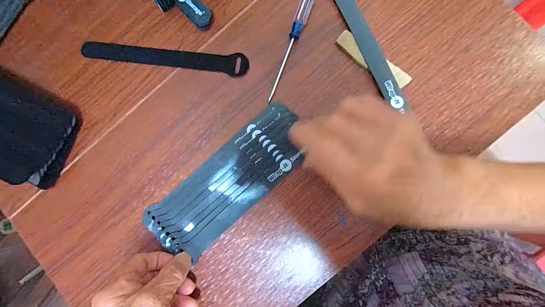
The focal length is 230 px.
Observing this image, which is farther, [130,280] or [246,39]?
[246,39]

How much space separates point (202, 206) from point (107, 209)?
0.118 m

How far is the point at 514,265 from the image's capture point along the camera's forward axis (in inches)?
11.20

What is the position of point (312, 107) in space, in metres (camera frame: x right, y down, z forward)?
(0.043, -0.050, 0.249)

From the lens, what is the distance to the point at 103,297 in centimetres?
18.5

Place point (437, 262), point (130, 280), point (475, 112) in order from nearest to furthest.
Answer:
1. point (130, 280)
2. point (475, 112)
3. point (437, 262)

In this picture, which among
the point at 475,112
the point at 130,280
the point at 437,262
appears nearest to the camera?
the point at 130,280

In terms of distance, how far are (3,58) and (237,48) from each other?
29.1 centimetres

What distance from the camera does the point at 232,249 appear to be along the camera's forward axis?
251 millimetres

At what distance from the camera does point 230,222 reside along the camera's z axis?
0.826 ft

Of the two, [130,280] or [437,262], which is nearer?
[130,280]

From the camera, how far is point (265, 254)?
249mm

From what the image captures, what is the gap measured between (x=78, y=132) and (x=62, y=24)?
0.429 ft

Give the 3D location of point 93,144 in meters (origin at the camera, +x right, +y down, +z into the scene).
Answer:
(-0.208, -0.011, 0.267)

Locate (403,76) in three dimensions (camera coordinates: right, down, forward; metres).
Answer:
(0.136, -0.080, 0.239)

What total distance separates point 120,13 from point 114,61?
6.0 cm

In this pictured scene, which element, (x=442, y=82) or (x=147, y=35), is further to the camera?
(x=147, y=35)

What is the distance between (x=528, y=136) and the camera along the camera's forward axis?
0.769 m

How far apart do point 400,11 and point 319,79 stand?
0.114m

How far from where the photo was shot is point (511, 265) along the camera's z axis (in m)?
0.282

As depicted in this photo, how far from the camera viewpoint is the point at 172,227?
0.829ft

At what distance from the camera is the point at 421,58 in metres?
0.247

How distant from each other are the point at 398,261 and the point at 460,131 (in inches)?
6.58
